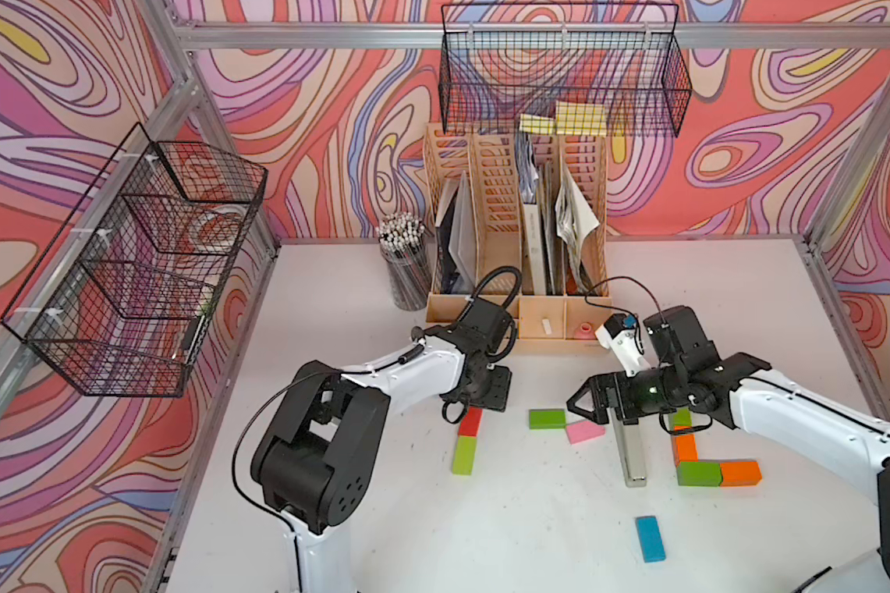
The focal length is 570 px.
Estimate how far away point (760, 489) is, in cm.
89.2
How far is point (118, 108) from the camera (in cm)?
80.6
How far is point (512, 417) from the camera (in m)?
0.962
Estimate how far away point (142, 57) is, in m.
0.858
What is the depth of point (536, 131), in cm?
85.7
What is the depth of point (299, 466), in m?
0.514
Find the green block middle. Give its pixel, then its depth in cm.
(539, 417), 95.9 cm
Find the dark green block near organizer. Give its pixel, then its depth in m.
(689, 474), 0.902 m
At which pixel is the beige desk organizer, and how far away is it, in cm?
(523, 219), 87.6 cm
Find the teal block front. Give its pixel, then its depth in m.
(650, 541), 0.832 m
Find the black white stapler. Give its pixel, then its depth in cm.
(631, 436), 90.6 cm
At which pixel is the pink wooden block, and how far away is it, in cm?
(578, 433), 94.0 cm
